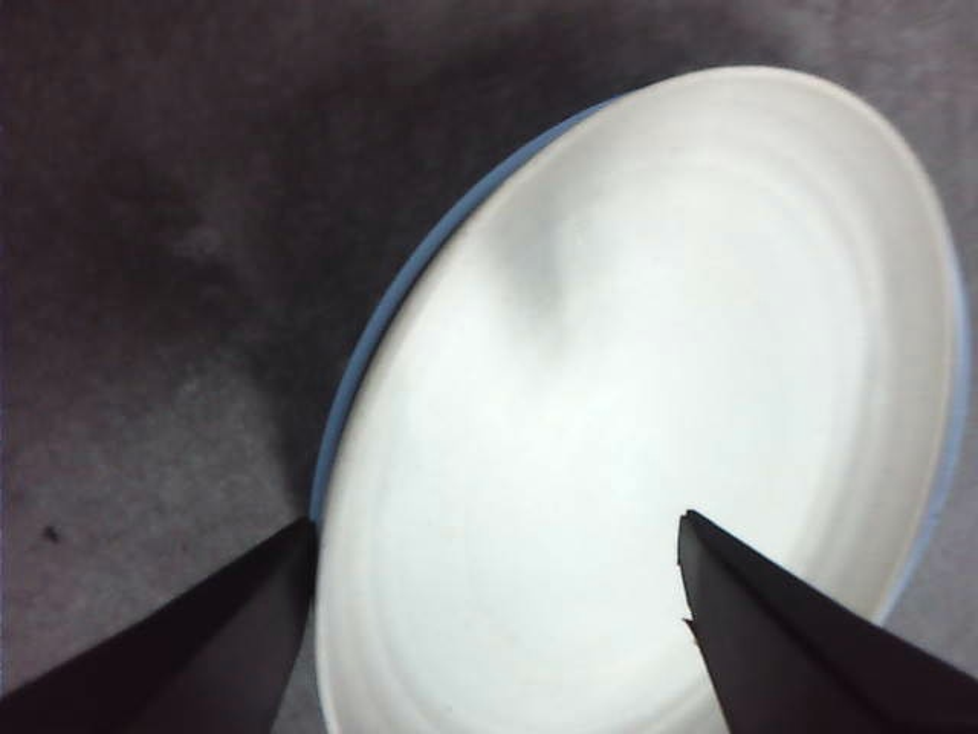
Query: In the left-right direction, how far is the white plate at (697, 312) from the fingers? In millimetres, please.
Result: 53 millimeters right.
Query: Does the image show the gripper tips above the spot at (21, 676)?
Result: Yes.
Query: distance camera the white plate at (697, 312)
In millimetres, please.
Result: 189 millimeters.
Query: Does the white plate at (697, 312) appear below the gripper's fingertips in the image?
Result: No.
